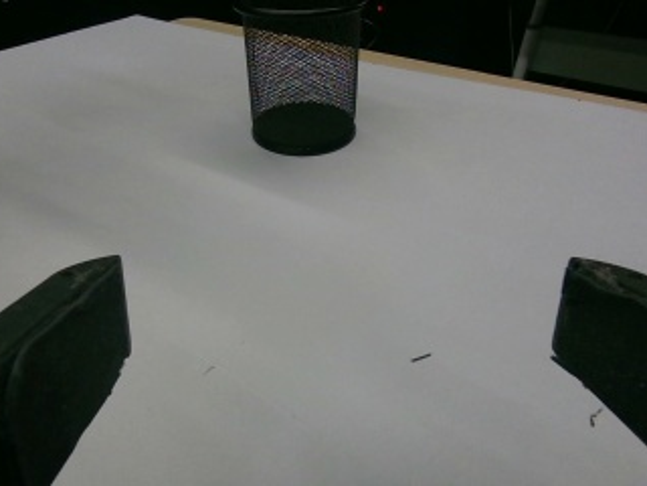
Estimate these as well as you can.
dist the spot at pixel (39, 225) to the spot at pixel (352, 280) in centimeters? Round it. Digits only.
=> 19
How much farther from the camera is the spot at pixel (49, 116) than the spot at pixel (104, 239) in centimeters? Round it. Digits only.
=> 13
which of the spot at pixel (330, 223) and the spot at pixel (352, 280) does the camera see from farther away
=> spot at pixel (330, 223)
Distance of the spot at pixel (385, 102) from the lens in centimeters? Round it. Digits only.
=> 40
